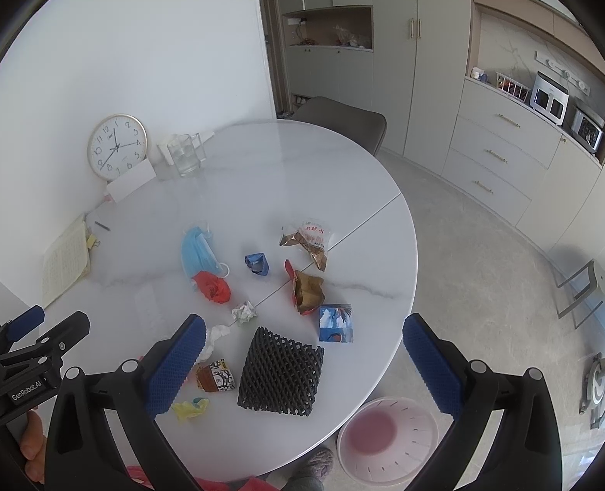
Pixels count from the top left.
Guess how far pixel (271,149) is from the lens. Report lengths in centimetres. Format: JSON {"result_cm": 74.8}
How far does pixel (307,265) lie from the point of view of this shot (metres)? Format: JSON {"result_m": 0.453}
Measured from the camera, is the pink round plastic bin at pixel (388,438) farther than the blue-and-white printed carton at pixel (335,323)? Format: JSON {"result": true}
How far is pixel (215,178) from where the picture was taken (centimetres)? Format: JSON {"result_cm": 67.5}
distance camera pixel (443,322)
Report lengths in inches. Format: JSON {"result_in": 41.4}
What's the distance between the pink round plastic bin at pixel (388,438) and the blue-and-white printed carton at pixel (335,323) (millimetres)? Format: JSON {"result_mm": 584}
